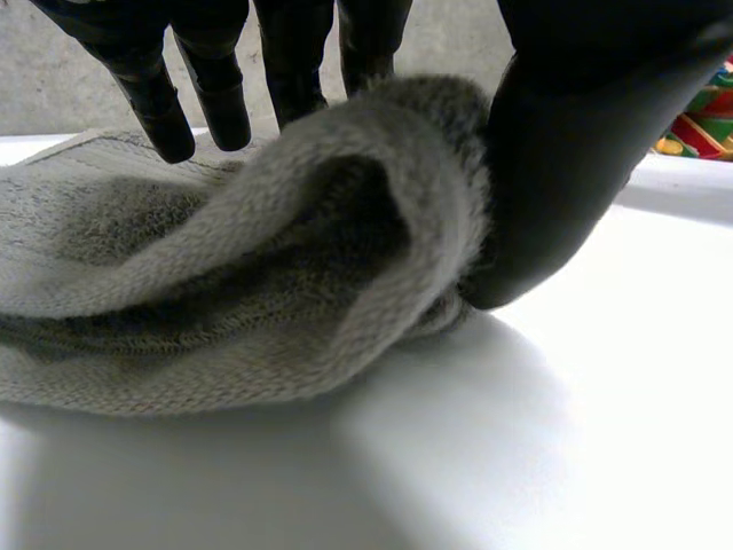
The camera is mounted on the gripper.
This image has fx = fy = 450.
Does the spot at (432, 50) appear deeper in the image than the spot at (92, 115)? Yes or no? Yes.
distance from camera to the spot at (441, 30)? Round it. 93 cm.
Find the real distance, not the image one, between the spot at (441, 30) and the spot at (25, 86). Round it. 75 cm.
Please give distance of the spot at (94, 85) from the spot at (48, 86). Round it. 5 cm.
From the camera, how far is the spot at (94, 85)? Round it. 61 cm.
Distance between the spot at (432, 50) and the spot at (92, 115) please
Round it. 66 cm.
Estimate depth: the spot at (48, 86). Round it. 58 cm.
